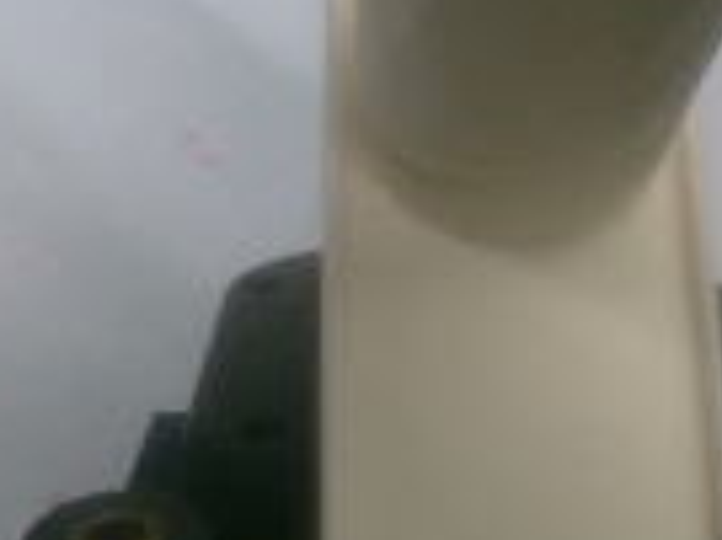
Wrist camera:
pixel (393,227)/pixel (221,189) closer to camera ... pixel (393,227)
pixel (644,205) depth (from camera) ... 90 mm
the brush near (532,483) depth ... 78 mm
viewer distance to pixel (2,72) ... 232 mm
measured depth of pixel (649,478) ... 78 mm
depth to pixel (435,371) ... 83 mm
